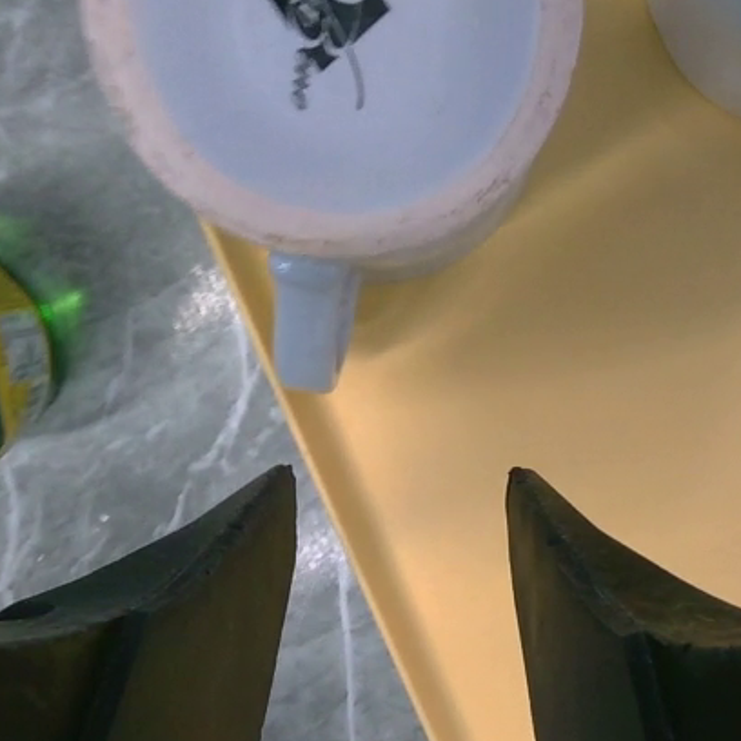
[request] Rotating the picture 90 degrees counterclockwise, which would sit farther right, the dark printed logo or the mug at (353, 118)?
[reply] the mug
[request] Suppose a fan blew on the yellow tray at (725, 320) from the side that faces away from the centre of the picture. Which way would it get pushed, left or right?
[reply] left
